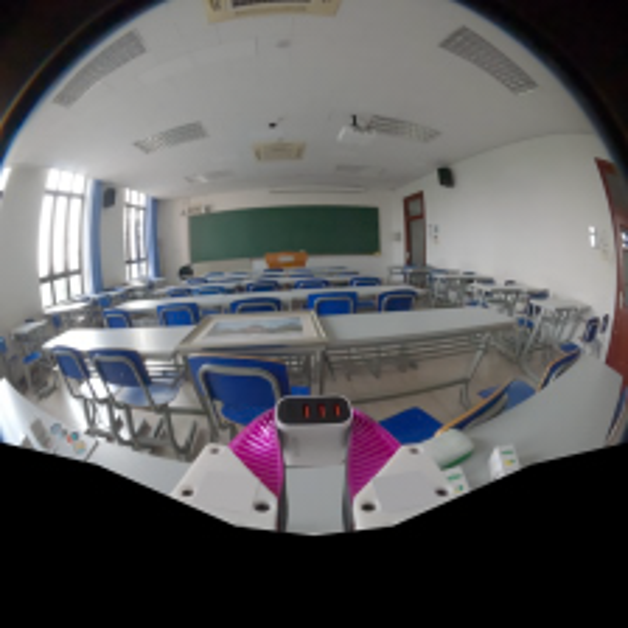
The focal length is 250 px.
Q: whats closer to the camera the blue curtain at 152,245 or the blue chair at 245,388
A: The blue chair
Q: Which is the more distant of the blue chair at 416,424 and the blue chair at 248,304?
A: The blue chair at 248,304
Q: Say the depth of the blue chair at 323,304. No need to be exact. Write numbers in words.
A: One hundred eighty centimetres
